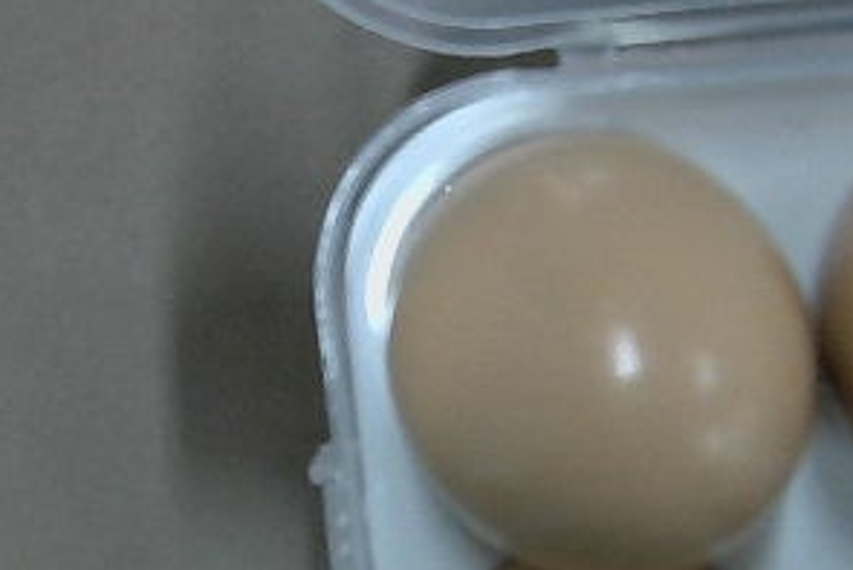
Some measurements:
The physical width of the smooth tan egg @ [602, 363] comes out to 4.3 centimetres.
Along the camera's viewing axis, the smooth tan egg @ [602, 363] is 11.8 centimetres out.
